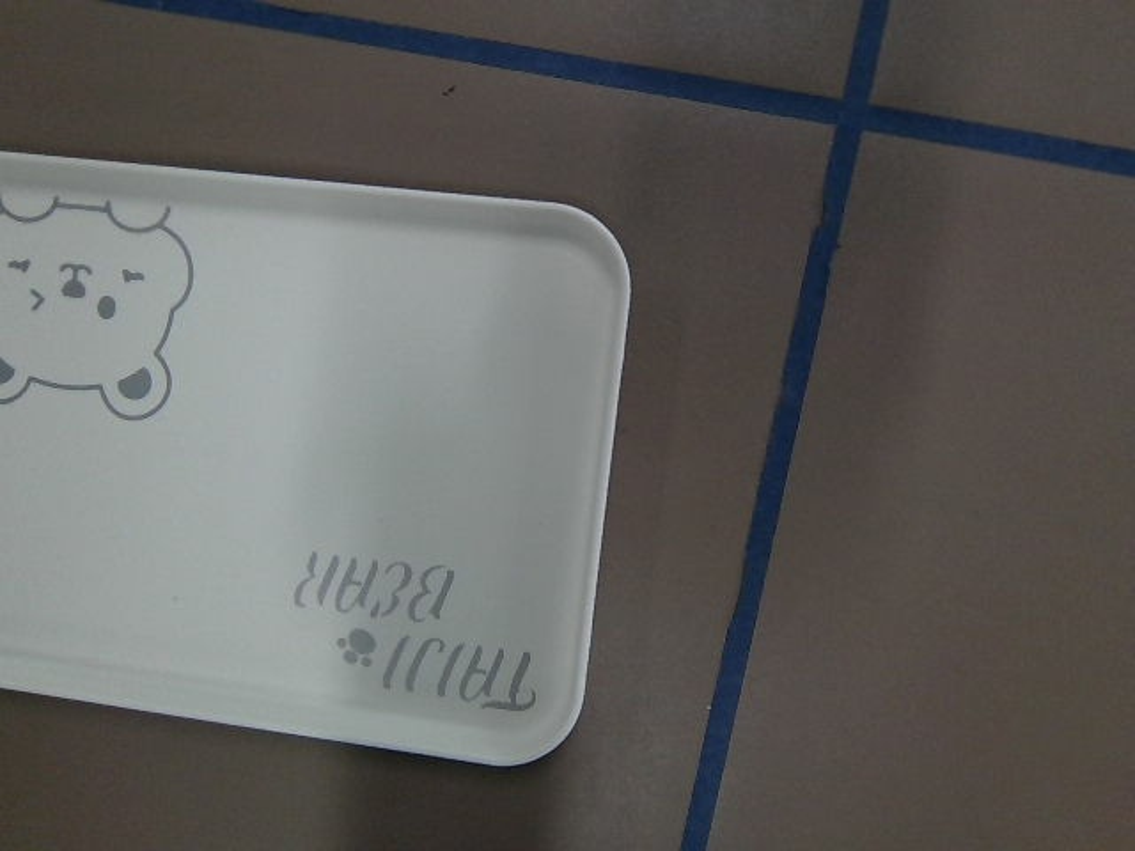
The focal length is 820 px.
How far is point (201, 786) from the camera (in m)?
0.346
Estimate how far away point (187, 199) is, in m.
0.339
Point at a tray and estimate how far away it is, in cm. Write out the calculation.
Pixel: (309, 412)
Opposite edges: (268, 728), (318, 183)
Size in pixels = √((318 − 268)² + (728 − 183)²) = 547 px
Physical size ≈ 22.4 cm
Distance from the camera = focal length × physical size / size in pixels = 820 × 22.4 / 547 = 33.6 cm
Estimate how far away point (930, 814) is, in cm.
32.3
